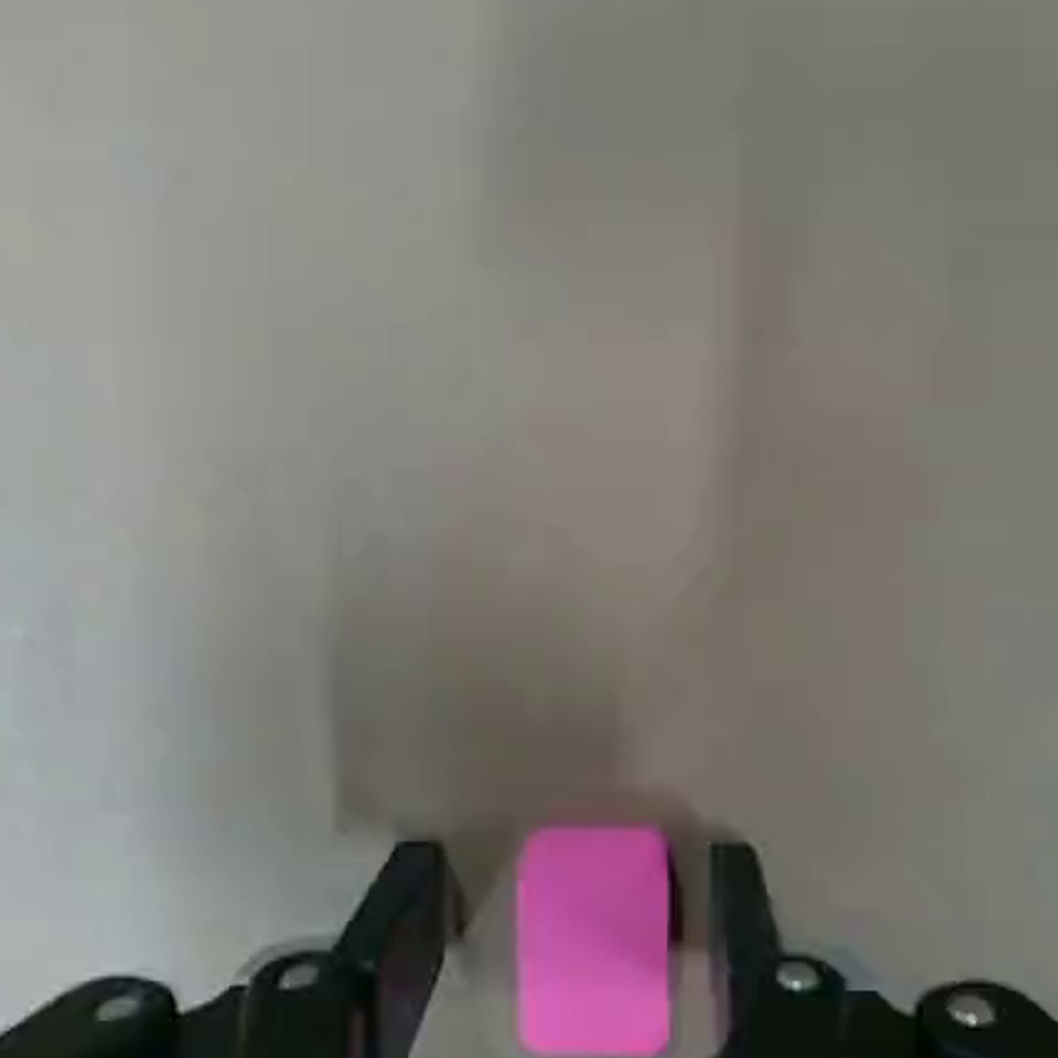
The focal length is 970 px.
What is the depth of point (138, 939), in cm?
15.9
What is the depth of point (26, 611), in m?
0.15
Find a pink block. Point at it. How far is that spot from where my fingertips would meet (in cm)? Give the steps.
Where the fingertips would meet: pixel (580, 889), depth ≈ 15.6 cm
Pink block: pixel (591, 884), depth ≈ 14.5 cm
Ahead = object depth - fingertip depth = 14.5 - 15.6 = -1.1 cm
Right of the fingertips ≈ 0.2 cm
Down from the fingertips ≈ -0.4 cm
Total distance = sqrt(ahead^2 + right^2 + down^2) = sqrt((-1.1)^2 + 0.2^2 + (-0.4)^2) = 1.2 cm
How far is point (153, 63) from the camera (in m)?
0.14
